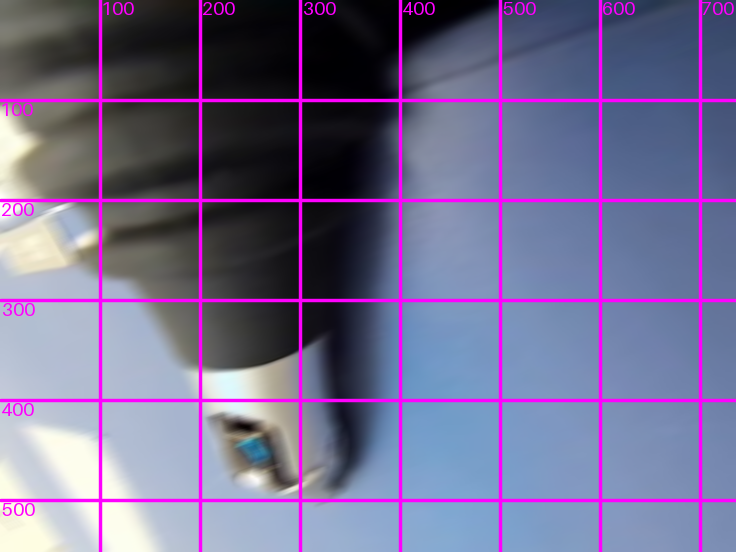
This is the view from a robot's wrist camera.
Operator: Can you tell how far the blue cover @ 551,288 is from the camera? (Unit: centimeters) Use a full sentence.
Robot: Seen from the camera, the blue cover @ 551,288 lies at a depth of 7.3 centimeters.
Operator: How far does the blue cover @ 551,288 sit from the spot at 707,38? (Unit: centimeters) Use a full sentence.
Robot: The spot at 707,38 and the blue cover @ 551,288 sit about 4.5 centimeters from each other.
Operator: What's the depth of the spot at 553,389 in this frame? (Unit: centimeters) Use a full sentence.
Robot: The spot at 553,389 lies at roughly 7.7 centimeters from the camera.
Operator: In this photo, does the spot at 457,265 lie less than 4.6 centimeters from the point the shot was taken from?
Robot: No
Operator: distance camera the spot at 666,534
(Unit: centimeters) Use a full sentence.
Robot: From the look of it, the spot at 666,534 is 8.5 centimeters from the camera.
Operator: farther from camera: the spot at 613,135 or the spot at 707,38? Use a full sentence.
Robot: In terms of distance to the camera, between the spot at 613,135 and the spot at 707,38 the larger belongs to the spot at 613,135.
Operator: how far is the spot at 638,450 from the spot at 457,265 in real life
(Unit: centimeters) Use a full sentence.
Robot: The spot at 457,265 and the spot at 638,450 are 6.3 centimeters apart.
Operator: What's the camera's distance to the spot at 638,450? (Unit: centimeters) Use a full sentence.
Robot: The spot at 638,450 has a depth from the camera of 8.1 centimeters.
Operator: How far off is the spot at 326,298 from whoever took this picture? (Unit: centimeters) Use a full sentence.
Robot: The spot at 326,298 lies at roughly 7.4 centimeters from the camera.
